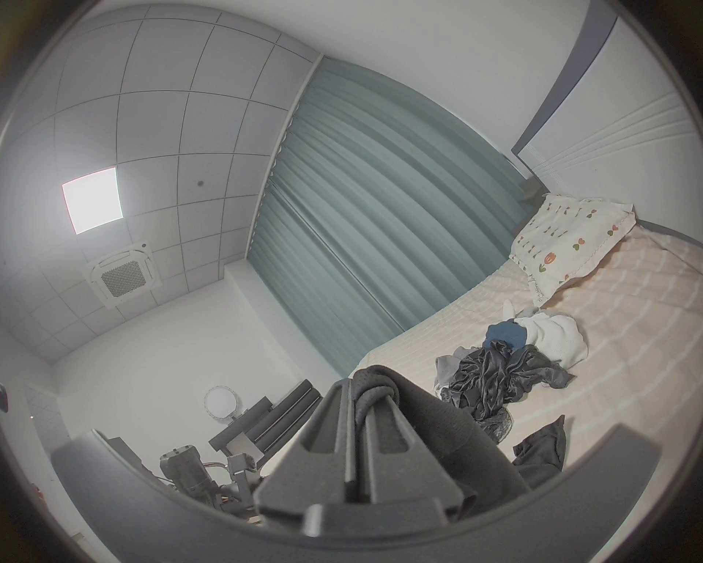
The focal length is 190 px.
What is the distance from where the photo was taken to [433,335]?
3.455 ft

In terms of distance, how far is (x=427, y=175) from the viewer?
1.325 m

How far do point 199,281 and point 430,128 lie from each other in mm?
3843

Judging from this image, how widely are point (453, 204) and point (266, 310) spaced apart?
302.1 centimetres

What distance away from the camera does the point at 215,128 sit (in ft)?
4.213

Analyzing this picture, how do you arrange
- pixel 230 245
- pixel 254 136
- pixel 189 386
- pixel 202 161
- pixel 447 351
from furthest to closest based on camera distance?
1. pixel 230 245
2. pixel 189 386
3. pixel 254 136
4. pixel 202 161
5. pixel 447 351

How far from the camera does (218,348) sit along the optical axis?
2558mm

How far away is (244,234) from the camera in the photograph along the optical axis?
286.0cm

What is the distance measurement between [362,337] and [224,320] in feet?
7.740

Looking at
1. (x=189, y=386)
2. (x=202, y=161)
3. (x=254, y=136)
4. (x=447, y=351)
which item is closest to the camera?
(x=447, y=351)

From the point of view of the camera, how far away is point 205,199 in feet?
6.054

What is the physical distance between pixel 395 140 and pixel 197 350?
3.703 m

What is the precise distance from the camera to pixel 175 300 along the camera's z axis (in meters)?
2.541

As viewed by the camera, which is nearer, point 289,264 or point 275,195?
point 275,195

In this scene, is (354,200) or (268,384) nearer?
(354,200)

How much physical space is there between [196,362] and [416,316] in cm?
315.7

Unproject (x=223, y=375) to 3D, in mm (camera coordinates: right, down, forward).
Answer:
(-1927, 1417, 2384)

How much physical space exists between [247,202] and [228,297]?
175.8 cm

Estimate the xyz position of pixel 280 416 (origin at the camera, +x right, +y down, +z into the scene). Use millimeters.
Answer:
(-967, 1850, 2195)

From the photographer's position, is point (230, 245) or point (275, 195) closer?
point (275, 195)

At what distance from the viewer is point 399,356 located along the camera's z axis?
1.185 m

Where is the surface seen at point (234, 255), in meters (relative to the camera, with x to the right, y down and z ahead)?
(-2.076, -0.470, 3.054)

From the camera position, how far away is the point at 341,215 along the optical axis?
189.8cm
